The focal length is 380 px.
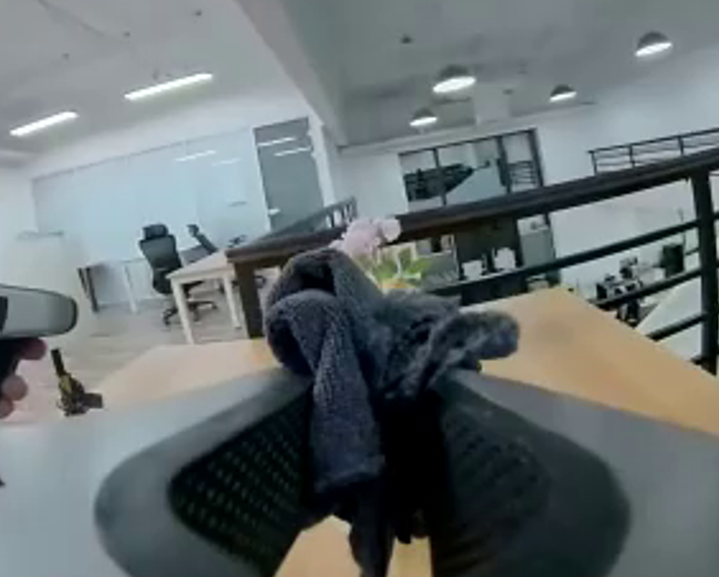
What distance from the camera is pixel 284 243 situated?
106.9 cm

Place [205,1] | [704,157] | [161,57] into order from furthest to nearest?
[161,57], [205,1], [704,157]

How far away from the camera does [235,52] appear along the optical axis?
4.483 metres

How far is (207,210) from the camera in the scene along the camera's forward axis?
16.700 ft

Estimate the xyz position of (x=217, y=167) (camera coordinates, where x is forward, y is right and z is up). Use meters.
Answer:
(4.980, -1.984, 1.596)

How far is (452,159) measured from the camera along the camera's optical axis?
7.001 meters

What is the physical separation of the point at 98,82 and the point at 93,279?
283.2 centimetres

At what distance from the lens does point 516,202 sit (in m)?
1.017

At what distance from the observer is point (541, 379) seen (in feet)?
2.026

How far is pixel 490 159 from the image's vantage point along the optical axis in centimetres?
700.0

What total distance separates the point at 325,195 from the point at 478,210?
4.312 metres

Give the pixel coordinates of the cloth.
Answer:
(358, 368)

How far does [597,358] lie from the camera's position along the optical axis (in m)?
0.620

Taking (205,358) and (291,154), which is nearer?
(205,358)

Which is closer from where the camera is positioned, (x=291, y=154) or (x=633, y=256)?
(x=291, y=154)

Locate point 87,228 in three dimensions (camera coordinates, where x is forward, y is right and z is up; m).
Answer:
(5.005, -3.972, 0.668)

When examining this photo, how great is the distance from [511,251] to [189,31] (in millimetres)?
6954

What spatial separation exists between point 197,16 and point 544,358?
4.678 metres
